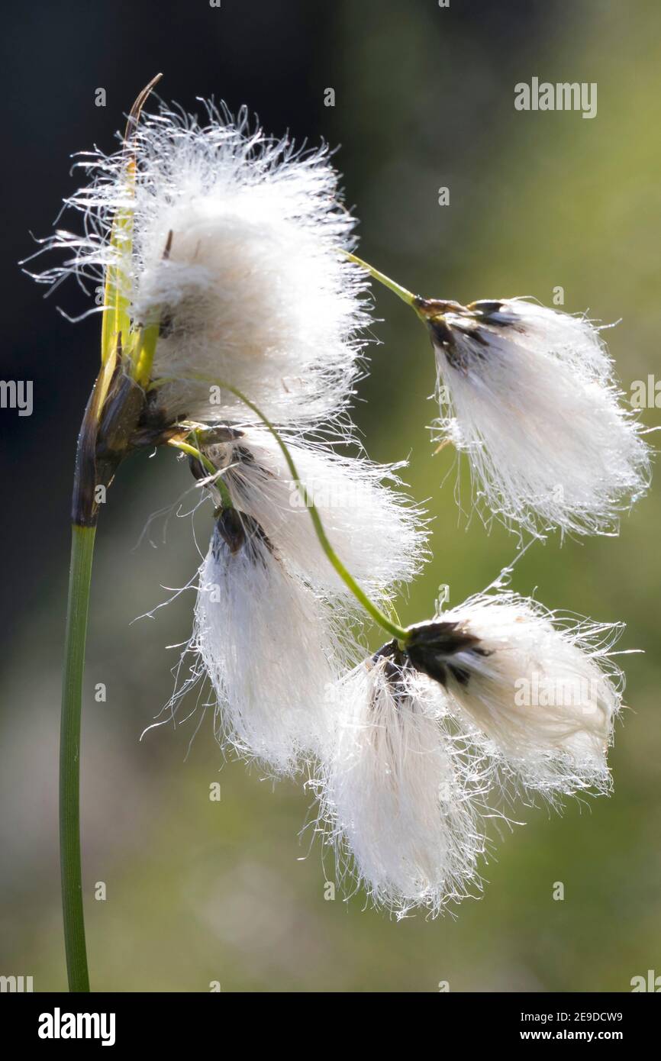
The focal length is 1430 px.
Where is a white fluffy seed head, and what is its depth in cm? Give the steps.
Position in the image: (230, 264)
Opposite edges: (141, 117), (332, 414)
Size in the image = √((332 - 141)² + (414 - 117)²) = 353 px
Real size ≈ 3.0 cm
Distance from the camera = focal length × real size / size in the image = 1430 × 3.0 / 353 = 12.2 cm
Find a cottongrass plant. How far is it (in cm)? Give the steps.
Position in the image: (336, 518)
Opposite edges: (152, 85), (476, 887)
Size in the image = √((476 - 152)² + (887 - 85)²) = 865 px
Real size ≈ 7.8 cm
Distance from the camera = focal length × real size / size in the image = 1430 × 7.8 / 865 = 12.9 cm
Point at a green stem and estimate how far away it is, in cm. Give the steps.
Position in the image: (72, 756)
Opposite edges: (69, 989), (78, 527)
Size in the image = √((78 - 69)² + (989 - 527)²) = 462 px
Real size ≈ 4.0 cm
Distance from the camera = focal length × real size / size in the image = 1430 × 4.0 / 462 = 12.4 cm
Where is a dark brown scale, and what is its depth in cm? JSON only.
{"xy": [441, 650], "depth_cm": 12.6}
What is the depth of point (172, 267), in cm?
11.6
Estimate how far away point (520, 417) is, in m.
0.129
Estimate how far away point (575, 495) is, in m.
0.132
